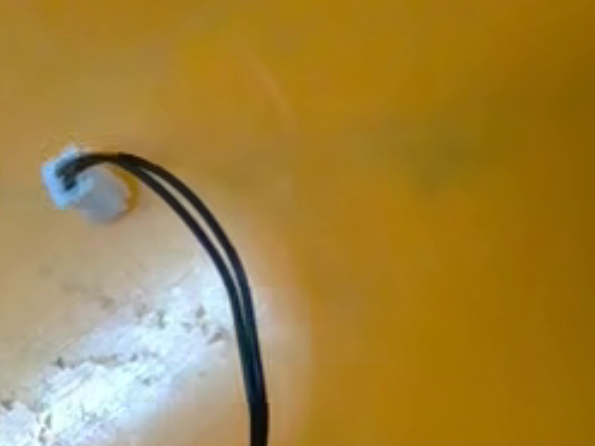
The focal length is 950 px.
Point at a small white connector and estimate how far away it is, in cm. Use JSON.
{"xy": [102, 194], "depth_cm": 10.3}
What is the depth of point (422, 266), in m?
0.102
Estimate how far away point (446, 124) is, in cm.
10.1
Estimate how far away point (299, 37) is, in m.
0.102
